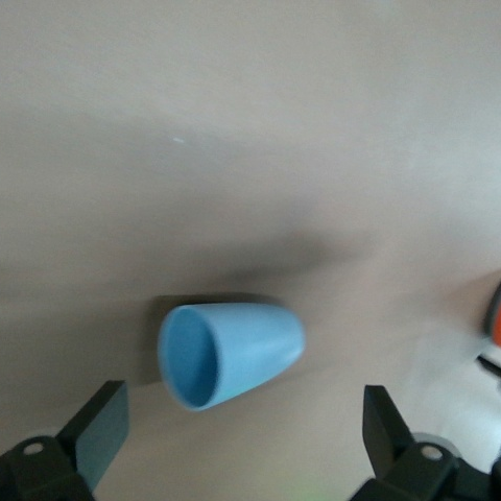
(1) Say the depth of the cup. Measure in cm. Answer in JSON.
Solution: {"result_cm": 27.2}
(2) How wide is the cup, so I know how far to open the claw (cm)? Answer in JSON.
Solution: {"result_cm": 6.9}
(3) What length does the cup have (cm)? Answer in JSON.
Solution: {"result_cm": 11.8}
